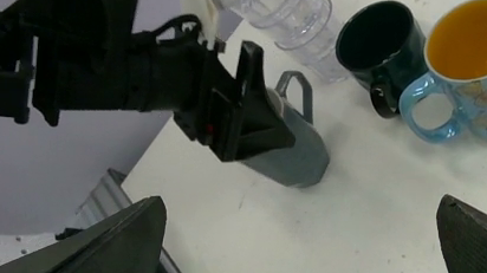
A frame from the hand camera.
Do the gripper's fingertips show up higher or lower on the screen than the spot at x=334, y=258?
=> Higher
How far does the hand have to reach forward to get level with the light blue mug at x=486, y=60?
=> 0.230 m
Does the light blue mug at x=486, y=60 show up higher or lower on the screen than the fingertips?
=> Higher
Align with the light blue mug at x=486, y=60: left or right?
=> Right
